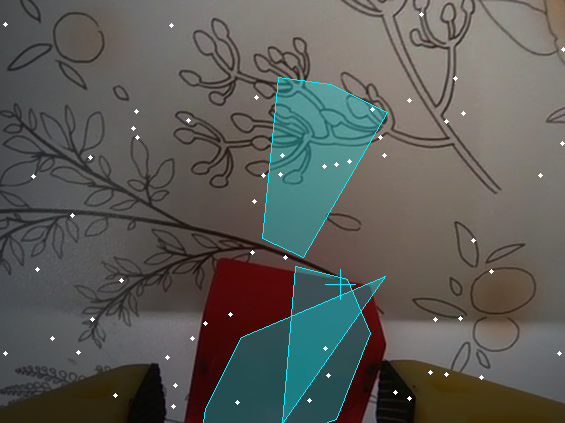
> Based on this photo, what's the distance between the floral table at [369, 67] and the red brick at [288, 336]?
5 cm
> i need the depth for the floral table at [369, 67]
9 cm
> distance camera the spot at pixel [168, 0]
9 cm
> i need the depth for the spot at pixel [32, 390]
12 cm
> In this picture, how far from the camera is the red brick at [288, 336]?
9 cm
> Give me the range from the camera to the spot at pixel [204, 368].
9 cm
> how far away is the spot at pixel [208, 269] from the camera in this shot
11 cm
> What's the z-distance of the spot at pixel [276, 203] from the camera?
10 cm
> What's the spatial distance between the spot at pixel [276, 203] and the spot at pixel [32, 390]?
7 cm
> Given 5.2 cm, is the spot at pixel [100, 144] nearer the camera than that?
no
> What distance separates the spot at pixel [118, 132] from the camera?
10 cm
